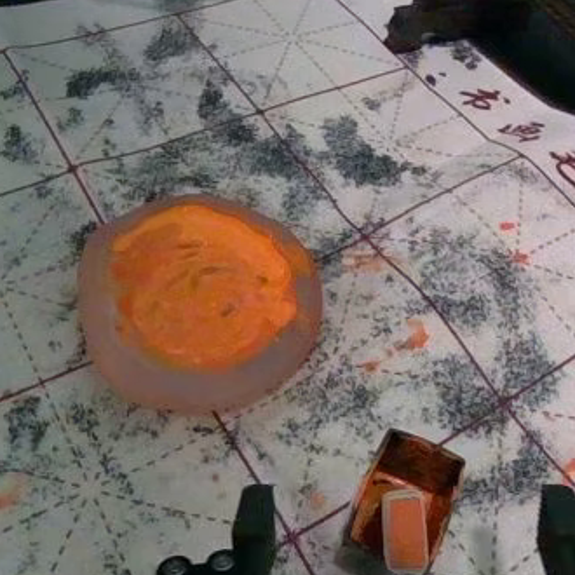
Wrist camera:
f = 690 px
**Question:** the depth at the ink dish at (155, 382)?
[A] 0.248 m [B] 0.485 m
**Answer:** A

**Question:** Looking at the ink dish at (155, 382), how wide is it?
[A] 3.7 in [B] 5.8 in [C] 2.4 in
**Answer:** A

